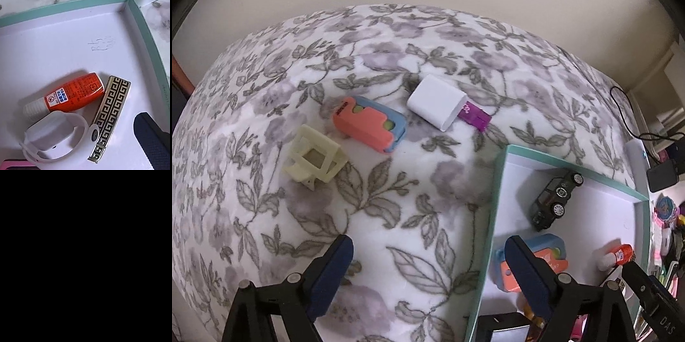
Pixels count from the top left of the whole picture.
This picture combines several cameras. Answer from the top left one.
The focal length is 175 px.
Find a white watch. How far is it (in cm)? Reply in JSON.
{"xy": [59, 141], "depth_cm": 14.2}
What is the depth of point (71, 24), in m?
0.193
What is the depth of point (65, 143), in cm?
15.5
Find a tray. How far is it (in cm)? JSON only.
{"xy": [156, 46], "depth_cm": 14.8}
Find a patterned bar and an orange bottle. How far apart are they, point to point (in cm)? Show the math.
Patterned bar: at (110, 117), depth ≈ 14.4 cm
Orange bottle: at (71, 96), depth ≈ 14.8 cm
Difference across the image ≈ 4.0 cm
Depth difference = 14.8 - 14.4 = 0.4 cm
Total distance = sqrt(difference across the image^2 + depth difference^2) = sqrt(4.0^2 + 0.4^2) = 4.0 cm
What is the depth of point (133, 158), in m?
0.143
